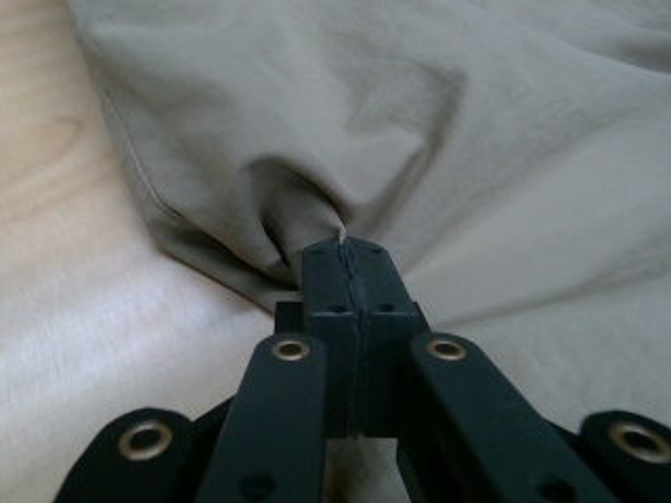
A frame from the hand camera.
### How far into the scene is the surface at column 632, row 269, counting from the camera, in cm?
12.7

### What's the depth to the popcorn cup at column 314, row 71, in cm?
no popcorn cup in this image

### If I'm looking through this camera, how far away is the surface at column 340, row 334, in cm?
7.7

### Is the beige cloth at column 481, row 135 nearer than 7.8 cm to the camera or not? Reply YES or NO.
NO

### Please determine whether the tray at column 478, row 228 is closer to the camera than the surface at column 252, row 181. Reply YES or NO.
not in this picture

